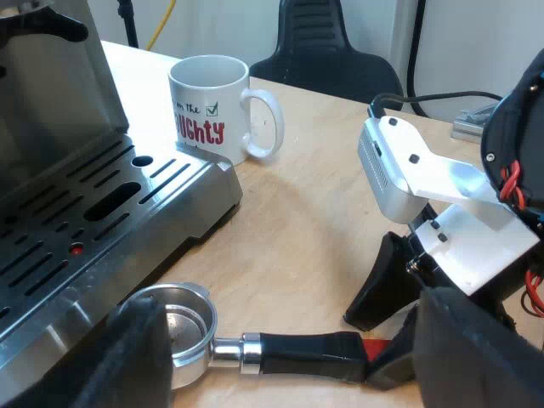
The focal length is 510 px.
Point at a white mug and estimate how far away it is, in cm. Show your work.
Pixel: (217, 105)
Endpoints: (218, 55), (236, 165)
Size in pixels = √((236 - 218)² + (165 - 55)²) = 111 px
Actual size ≈ 11.8 cm
Depth = focal length · actual size / size in pixels = 510 · 11.8 / 111 = 54.2 cm
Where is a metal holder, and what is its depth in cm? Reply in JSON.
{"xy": [183, 326], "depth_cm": 33.1}
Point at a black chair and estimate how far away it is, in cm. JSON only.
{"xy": [319, 42], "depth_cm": 119.3}
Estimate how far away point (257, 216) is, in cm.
48.9
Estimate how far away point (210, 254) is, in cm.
44.7
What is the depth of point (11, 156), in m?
0.410
